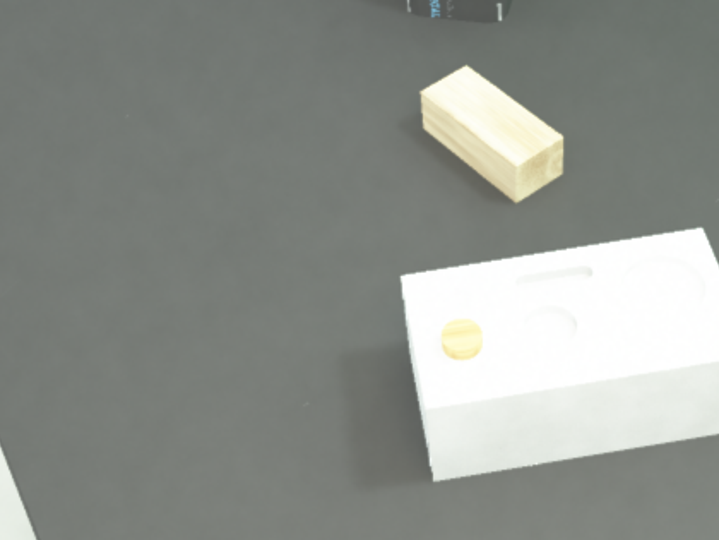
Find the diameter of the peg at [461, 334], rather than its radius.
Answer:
2.0 centimetres
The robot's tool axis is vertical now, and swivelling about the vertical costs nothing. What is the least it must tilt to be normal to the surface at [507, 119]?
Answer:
0 deg
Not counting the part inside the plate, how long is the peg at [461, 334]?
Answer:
0.8 centimetres
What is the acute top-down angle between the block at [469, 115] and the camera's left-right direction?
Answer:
54 deg
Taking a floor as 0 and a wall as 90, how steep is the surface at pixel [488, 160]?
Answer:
90 deg
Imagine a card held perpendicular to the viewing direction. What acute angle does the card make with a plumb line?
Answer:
48 deg
